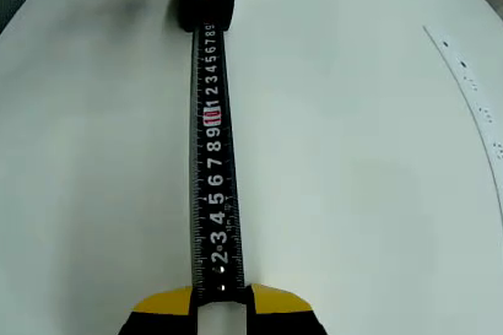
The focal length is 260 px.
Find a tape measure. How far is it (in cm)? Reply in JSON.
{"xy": [217, 259], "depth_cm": 11.5}
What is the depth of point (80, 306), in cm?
11.8
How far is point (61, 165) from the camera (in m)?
0.151
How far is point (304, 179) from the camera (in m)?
0.148
